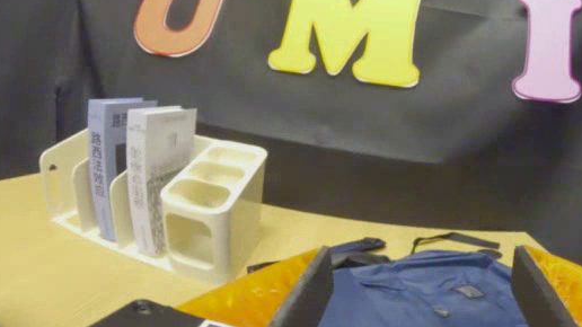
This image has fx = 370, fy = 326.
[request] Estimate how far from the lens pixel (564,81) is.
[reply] It's 59.5 cm away.
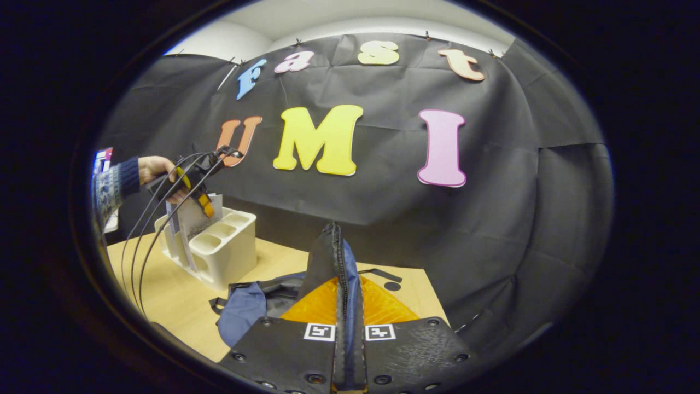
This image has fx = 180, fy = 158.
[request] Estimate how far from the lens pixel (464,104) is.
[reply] It's 43.8 cm away.
